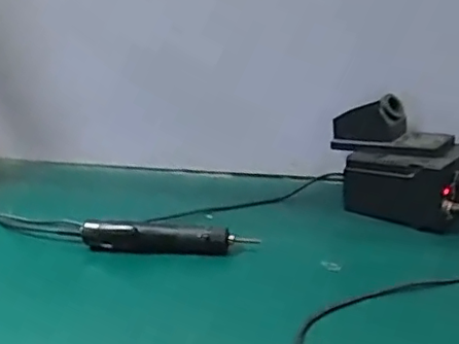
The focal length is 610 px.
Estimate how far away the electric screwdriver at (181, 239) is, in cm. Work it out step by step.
Edge pixels: (80, 234), (259, 243)
Actual size parallel to the image plane ≈ 23.9 cm
Apparent size = sqrt((259 - 80)^2 + (243 - 234)^2) = 179 px
Depth = focal length * actual size / apparent size = 610 * 23.9 / 179 = 81.4 cm
